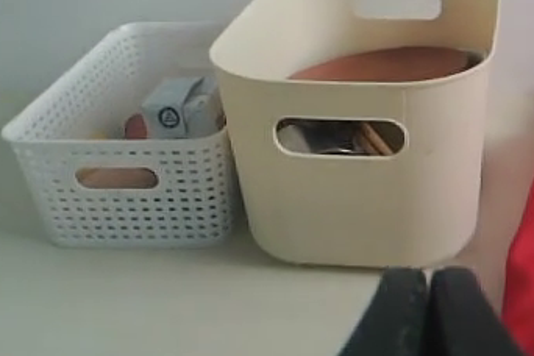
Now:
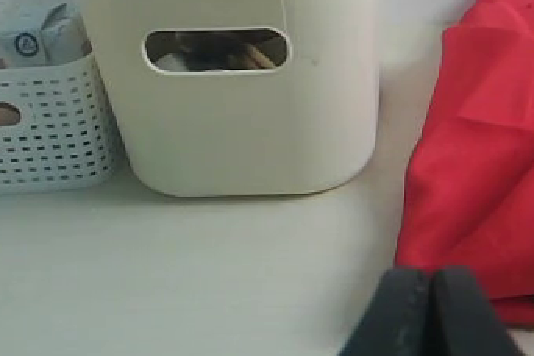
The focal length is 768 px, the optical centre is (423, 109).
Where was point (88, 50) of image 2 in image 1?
[222, 124]
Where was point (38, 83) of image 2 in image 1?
[176, 153]
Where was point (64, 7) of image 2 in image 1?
[203, 82]
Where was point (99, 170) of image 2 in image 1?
[221, 232]
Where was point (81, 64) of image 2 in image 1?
[216, 138]
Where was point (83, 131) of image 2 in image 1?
[211, 197]
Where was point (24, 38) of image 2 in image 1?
[167, 111]
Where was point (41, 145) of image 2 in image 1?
[172, 207]
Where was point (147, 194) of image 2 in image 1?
[262, 257]
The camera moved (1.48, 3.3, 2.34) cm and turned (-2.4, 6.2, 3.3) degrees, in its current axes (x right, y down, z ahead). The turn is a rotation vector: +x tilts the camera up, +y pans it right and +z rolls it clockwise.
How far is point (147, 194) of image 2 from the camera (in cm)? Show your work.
Same point in image 1: (262, 257)
Lens distortion: small
Without the rotation = (262, 257) rotated by (2.4, -6.2, -3.3) degrees = (183, 239)
Disparity in y = 239 - 194 = 45 px
Pixels from centre = 239 - 109 = 130 px
Depth = (focal length * move down - pixels from centre * move ahead) / disparity = (768 * 3.3 - 130 * 2.34) / 45 = (2534.4 - 304.2) / 45 = 2230.2 / 45 = 49.6 cm
